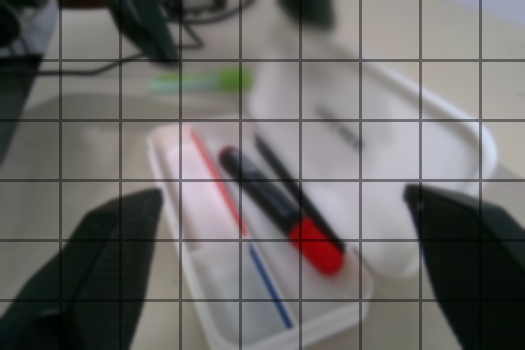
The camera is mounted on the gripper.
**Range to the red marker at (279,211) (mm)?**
approximately 219 millimeters

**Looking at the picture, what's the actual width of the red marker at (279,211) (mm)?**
approximately 16 millimeters

